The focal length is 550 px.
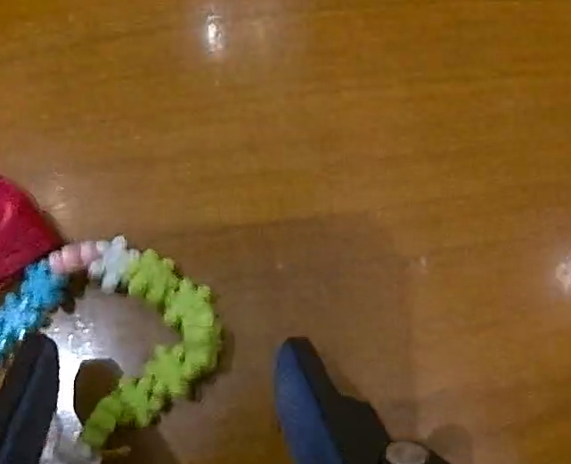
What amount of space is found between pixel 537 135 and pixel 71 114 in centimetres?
14.6

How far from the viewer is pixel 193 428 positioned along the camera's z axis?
0.13 meters

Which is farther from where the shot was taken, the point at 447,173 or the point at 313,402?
the point at 447,173

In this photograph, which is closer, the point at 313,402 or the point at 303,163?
the point at 313,402

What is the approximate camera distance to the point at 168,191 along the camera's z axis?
0.15m

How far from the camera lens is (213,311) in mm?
128

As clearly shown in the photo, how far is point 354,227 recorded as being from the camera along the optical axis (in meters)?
0.15

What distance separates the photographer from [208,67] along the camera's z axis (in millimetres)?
164

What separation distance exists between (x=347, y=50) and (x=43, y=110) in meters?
0.10

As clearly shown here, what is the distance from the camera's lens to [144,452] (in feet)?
0.41

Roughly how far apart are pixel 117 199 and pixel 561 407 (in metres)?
0.14

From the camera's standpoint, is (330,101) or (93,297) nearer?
(93,297)

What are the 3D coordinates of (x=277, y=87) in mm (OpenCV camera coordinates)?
(-2, -43, 161)

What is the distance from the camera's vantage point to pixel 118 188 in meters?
0.15

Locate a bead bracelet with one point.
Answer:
(95,339)

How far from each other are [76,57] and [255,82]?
0.06 meters

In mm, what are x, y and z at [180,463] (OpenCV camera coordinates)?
(-23, 56, 123)

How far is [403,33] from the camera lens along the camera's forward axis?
6.69 inches
